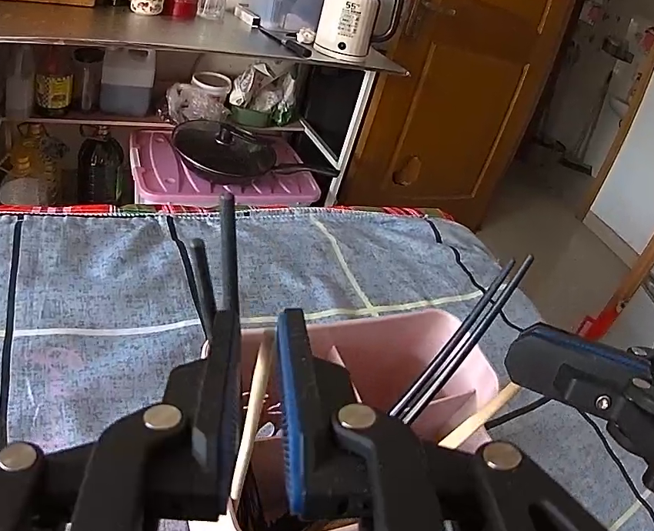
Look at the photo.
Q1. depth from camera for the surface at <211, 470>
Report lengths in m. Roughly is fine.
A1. roughly 0.07 metres

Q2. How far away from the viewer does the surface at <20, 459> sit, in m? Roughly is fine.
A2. roughly 0.06 metres

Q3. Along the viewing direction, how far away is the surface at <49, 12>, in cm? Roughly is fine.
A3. roughly 92 centimetres

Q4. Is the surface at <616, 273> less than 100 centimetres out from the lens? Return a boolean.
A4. false

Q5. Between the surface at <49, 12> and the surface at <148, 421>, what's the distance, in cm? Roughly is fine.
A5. roughly 126 centimetres

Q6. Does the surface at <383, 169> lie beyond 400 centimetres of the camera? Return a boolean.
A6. false

